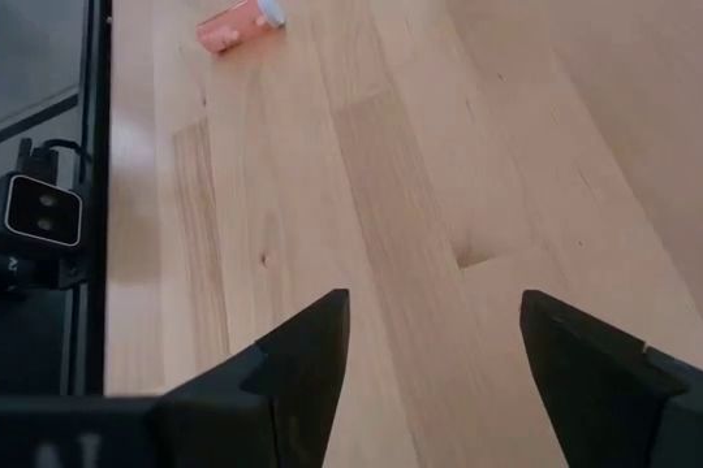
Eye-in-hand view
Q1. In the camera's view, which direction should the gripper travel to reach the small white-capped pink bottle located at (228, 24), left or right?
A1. Left

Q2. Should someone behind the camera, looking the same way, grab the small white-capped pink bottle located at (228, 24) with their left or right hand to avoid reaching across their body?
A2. Left

